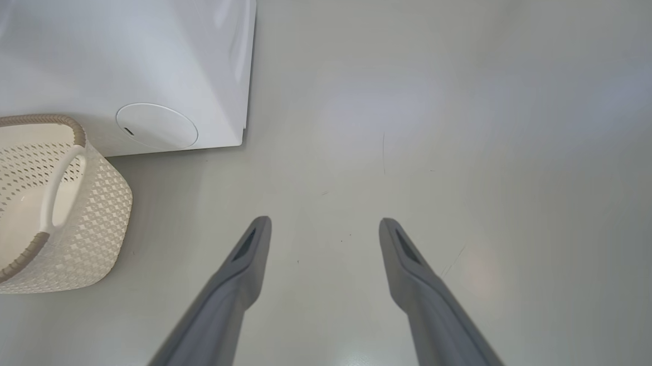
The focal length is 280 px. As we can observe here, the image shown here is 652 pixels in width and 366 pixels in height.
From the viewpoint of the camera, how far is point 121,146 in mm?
403

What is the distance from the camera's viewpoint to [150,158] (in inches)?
17.51

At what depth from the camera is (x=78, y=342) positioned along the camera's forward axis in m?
0.32

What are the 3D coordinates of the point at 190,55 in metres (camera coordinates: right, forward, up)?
(-0.144, 0.279, 0.135)

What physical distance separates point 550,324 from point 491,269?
0.08 m

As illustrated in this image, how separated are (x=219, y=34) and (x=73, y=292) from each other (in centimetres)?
40.9

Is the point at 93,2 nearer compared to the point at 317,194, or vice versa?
the point at 93,2

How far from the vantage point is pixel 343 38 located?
0.56 m

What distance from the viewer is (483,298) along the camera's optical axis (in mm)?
324

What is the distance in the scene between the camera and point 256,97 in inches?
19.41

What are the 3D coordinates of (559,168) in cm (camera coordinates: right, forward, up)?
(33.8, 39.7, 2.1)

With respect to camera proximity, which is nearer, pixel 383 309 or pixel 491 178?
pixel 383 309

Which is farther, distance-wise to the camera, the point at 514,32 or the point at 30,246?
the point at 514,32

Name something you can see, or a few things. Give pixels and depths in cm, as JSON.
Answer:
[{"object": "washing machine", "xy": [127, 47], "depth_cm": 26.2}]

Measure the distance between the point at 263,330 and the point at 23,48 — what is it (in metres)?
0.40

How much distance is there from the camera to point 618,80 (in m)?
0.47

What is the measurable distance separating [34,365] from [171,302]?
0.19 metres

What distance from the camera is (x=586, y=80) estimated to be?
0.47 metres
